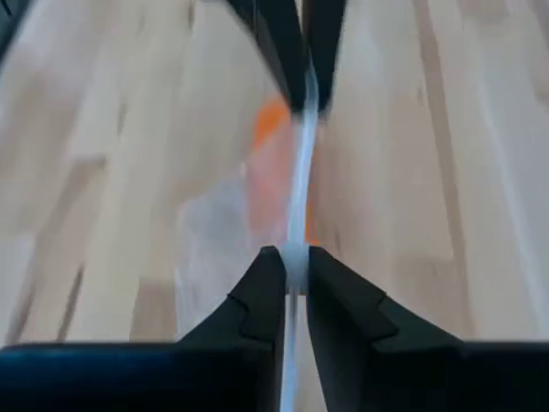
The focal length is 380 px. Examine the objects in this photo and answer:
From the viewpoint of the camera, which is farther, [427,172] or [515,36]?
[515,36]

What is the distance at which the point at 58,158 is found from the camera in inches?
12.10

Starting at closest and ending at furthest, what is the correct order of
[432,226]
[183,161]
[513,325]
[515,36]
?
[513,325]
[432,226]
[183,161]
[515,36]

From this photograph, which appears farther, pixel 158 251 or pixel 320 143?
pixel 320 143

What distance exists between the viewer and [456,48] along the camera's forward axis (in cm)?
34.5

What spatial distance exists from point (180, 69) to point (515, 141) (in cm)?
28.9

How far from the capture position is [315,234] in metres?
0.273

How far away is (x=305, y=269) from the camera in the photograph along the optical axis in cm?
9.9

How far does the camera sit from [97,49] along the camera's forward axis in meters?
0.360

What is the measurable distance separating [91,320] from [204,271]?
0.082 metres

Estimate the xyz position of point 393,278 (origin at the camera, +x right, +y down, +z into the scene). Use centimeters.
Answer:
(8.0, 4.9, 25.7)

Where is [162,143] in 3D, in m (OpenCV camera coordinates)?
(-0.094, -0.052, 0.310)

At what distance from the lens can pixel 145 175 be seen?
29.8 centimetres

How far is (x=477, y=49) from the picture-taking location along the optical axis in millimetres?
343

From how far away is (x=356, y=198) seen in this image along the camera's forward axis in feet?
0.932

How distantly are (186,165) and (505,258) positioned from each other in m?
0.240

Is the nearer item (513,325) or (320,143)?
(513,325)

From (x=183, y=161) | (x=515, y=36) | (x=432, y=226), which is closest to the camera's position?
(x=432, y=226)

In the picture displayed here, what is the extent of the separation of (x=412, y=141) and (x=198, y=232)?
0.182 metres

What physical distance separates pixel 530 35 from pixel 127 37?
0.378m

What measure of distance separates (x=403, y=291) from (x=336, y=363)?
0.191 metres

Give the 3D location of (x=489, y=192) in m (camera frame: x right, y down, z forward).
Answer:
(0.157, -0.010, 0.282)

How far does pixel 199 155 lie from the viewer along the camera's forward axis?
30.5 cm
